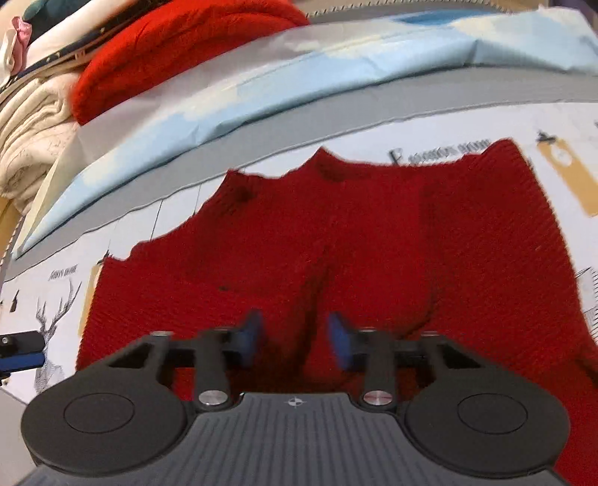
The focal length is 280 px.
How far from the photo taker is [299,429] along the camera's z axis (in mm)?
48

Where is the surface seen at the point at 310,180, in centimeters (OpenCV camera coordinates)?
(1.3, -6.9, 26.8)

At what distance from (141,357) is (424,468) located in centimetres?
8.4

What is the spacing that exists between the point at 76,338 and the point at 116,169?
13.39 inches

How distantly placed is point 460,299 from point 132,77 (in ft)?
2.144

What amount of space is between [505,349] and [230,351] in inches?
5.77

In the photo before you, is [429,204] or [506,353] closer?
[506,353]

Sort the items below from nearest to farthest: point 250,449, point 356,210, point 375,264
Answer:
point 250,449
point 375,264
point 356,210

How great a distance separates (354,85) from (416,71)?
0.108m

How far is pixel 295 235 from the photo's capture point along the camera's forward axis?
0.237m

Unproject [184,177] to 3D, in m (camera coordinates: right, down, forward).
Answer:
(-0.165, -0.107, 0.378)

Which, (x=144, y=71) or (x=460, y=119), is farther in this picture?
(x=144, y=71)

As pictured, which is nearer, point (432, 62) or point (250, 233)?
point (250, 233)

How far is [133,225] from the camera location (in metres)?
0.360

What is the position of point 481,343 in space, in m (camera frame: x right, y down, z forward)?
(0.105, 0.052, 0.128)

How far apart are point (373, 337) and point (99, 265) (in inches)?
16.01

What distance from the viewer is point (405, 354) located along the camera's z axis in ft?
0.269

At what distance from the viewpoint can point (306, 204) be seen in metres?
0.252

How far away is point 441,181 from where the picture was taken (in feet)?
0.674

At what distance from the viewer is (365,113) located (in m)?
0.325

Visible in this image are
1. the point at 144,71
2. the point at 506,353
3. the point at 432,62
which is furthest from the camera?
the point at 144,71

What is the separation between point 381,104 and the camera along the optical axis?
328 mm

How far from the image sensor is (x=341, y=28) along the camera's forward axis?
0.438m
